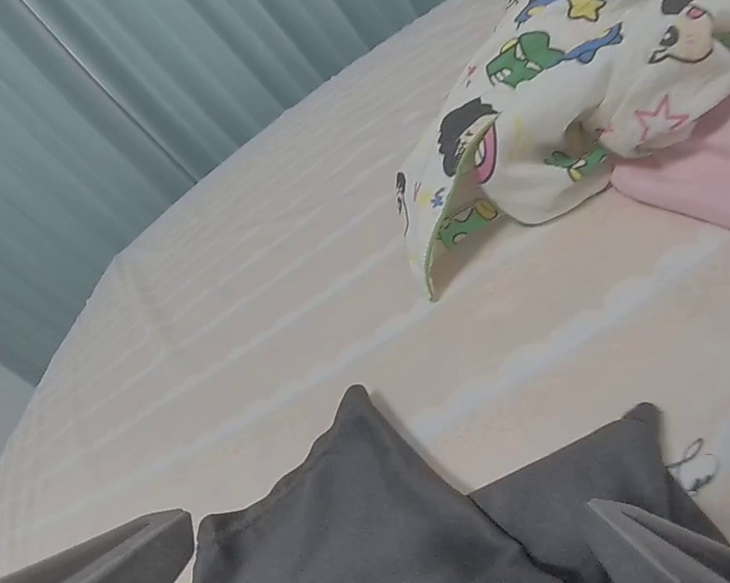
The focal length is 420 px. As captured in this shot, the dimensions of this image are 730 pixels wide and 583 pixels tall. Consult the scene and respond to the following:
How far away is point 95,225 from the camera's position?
164.9cm

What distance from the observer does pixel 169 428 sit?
342mm

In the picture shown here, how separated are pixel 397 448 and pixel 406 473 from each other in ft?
0.05

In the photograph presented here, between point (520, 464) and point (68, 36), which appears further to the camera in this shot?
point (68, 36)

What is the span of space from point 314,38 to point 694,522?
61.38 inches

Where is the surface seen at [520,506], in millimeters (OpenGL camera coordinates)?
(57, -78, -140)

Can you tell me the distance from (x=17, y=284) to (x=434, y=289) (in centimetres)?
229.4

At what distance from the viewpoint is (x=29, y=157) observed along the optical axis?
1415mm

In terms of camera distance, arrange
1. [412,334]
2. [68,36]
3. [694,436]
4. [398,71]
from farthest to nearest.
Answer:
[68,36]
[398,71]
[412,334]
[694,436]

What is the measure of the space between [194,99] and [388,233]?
1381mm

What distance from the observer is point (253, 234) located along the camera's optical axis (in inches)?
21.15

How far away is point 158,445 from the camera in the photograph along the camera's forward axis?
1.105 ft

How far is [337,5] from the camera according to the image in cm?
126.7

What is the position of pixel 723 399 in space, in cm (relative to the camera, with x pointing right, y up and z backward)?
(13.1, -3.9, -12.4)

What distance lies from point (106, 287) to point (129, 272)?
18.3 cm

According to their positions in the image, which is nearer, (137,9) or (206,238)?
(206,238)

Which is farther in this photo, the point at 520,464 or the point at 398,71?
the point at 398,71

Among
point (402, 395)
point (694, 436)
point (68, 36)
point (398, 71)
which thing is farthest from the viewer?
point (68, 36)

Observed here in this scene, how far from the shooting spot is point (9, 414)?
6.027 feet

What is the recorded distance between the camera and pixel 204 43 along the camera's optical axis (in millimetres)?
1280

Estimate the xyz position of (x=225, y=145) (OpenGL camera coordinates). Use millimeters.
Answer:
(-522, 546, -1508)

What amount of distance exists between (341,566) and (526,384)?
4.52 inches

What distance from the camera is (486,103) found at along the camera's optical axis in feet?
0.72
